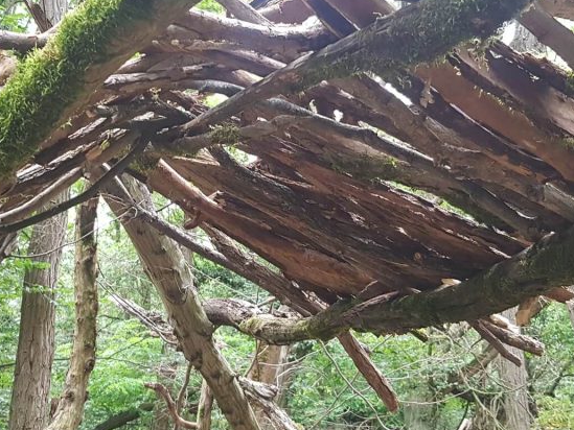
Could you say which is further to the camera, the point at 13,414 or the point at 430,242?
the point at 13,414

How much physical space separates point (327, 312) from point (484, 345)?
6.86m

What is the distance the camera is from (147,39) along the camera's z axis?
0.99 meters

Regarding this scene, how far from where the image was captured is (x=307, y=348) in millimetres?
7872

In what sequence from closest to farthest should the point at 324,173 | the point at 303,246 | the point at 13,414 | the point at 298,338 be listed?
the point at 324,173, the point at 303,246, the point at 298,338, the point at 13,414

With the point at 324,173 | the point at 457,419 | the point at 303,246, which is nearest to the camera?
the point at 324,173

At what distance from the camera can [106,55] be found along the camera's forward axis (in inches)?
39.8

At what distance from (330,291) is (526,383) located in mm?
7776

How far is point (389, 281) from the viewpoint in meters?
1.78

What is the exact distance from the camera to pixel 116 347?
7.85 m

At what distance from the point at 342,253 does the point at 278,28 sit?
76 centimetres

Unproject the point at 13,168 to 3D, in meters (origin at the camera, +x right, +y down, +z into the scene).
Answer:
(-0.58, -0.10, 1.24)

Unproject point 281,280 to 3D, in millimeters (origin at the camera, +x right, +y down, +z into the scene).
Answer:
(-20, 237, 2188)

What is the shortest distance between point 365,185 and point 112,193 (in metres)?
1.16

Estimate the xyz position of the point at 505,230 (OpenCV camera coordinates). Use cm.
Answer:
(56, 4, 159)

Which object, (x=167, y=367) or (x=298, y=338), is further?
(x=167, y=367)

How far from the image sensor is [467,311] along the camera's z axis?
1.63m

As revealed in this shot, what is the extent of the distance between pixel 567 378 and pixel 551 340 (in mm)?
887

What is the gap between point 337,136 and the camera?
1.32 m

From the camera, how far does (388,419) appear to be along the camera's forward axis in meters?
9.56

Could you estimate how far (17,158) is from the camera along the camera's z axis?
1210mm

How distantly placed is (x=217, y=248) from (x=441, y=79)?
55.6 inches

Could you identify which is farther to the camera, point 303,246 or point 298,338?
point 298,338
